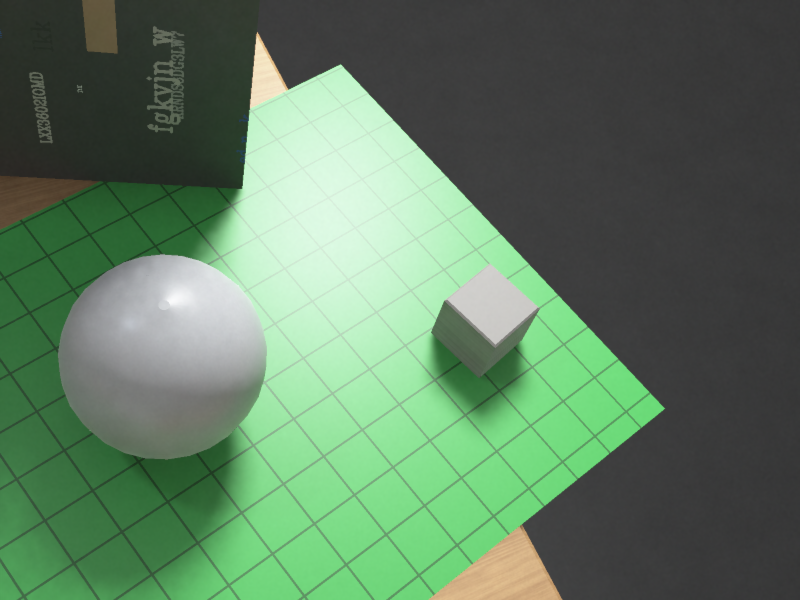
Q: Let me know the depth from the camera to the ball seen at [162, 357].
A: roughly 12.7 in
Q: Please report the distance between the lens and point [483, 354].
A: roughly 15.6 in
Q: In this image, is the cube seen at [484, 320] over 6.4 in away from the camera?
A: yes
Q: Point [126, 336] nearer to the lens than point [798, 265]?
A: yes
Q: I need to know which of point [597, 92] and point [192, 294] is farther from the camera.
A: point [597, 92]
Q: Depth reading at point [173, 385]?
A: roughly 12.7 in
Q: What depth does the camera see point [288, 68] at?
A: roughly 64.2 in
